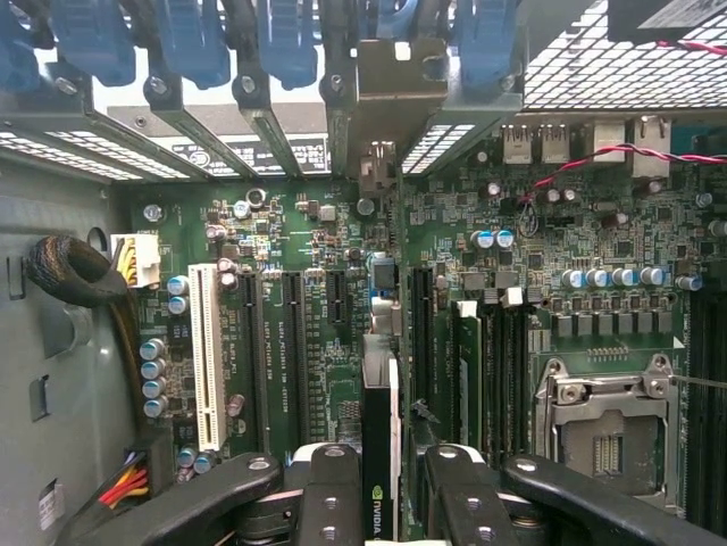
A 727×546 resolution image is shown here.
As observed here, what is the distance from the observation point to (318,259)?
0.704ft

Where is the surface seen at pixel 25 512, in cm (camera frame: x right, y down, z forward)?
(-11.1, 7.7, 14.6)

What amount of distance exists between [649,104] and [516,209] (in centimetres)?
6.7

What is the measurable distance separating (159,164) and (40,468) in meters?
0.115

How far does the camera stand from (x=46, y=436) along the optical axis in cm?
15.6

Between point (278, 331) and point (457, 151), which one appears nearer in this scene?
point (457, 151)

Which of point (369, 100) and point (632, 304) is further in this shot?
point (632, 304)

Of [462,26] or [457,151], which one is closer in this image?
[462,26]

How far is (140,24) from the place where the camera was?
0.310ft

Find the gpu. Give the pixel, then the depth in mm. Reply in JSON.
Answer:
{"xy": [378, 454], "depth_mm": 126}

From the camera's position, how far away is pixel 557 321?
0.221 m

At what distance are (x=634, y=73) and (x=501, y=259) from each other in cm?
9.8

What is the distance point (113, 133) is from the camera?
12.0cm

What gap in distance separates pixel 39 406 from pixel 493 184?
0.203 meters

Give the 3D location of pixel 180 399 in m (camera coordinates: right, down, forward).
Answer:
(-0.088, 0.058, 0.214)

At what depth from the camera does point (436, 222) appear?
0.710 feet

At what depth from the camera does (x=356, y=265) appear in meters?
0.216

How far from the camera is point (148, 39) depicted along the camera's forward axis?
0.317ft

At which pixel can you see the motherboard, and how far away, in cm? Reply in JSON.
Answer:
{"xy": [328, 295], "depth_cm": 21.4}
